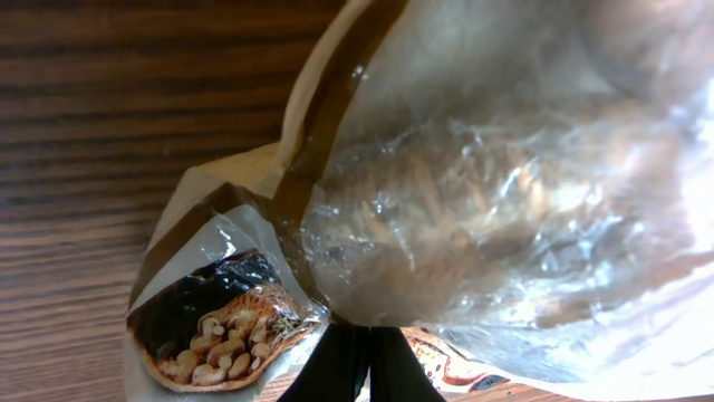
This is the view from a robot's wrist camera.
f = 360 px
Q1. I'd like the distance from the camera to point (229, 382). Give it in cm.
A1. about 9.0 cm

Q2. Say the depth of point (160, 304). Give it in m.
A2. about 0.080 m

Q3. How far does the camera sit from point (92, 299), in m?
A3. about 0.081 m

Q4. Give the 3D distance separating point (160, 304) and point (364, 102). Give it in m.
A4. about 0.063 m

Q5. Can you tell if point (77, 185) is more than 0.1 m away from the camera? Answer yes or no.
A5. no

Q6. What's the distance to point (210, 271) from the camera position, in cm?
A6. about 7.9 cm

